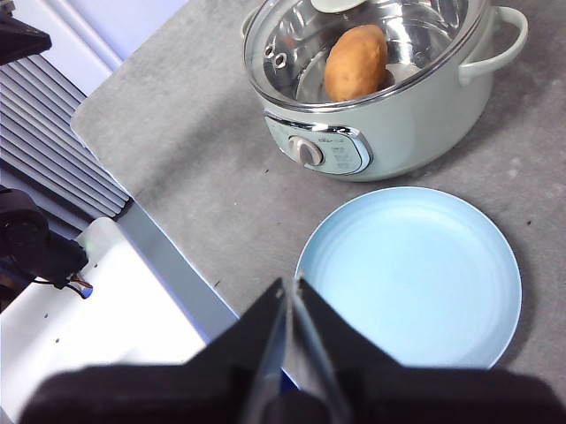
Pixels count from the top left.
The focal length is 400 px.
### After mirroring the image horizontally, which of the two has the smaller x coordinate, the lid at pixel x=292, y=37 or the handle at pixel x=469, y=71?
the handle

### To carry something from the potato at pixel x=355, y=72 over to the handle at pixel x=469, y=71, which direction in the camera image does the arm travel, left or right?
right

